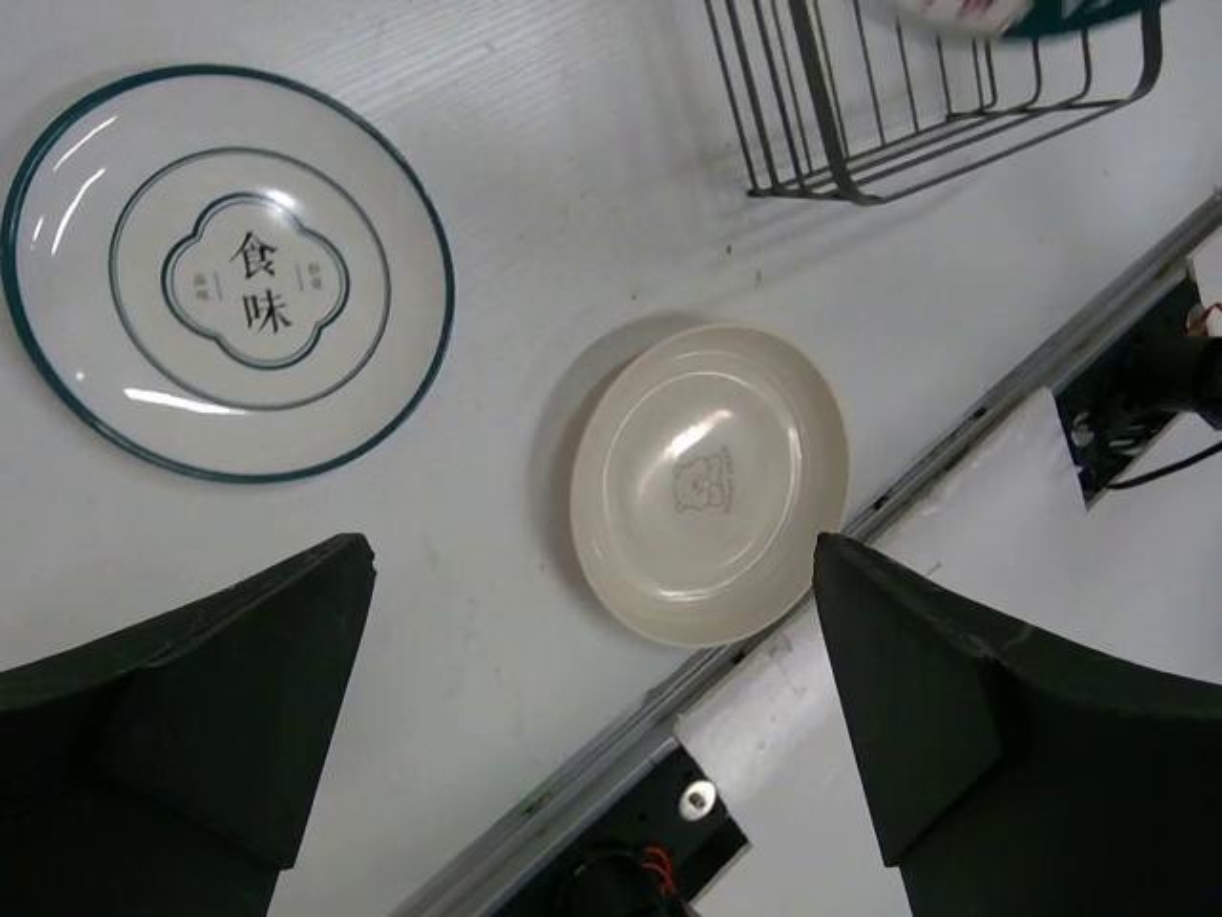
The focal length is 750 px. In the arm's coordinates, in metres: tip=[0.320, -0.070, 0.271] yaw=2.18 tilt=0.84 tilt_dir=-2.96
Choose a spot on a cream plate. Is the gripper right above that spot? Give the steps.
Cream plate: at (711, 476)
Where the gripper would land: (391, 436)
Error right in the image ≈ 0.195 m
Error up in the image ≈ -0.035 m
Image right, in the arm's axes = (cos(yaw), sin(yaw)) = (cos(2.18), sin(2.18)) = (-0.572, 0.820)
Image up, in the arm's axes = (-sin(yaw), cos(yaw)) = (-0.820, -0.572)
Move = error right × image right + error up × image up = 0.195 × (-0.572, 0.820) + (-0.035) × (-0.820, -0.572) = (-0.083, 0.180) m
Goal = tip + move = (0.320, -0.070) + (-0.083, 0.180) = (0.237, 0.110) m
Length of the move = √((-0.083)² + 0.180²) = 0.198 m
Lined up (within 0.02 m)? 0.198 ≥ 0.02, so no
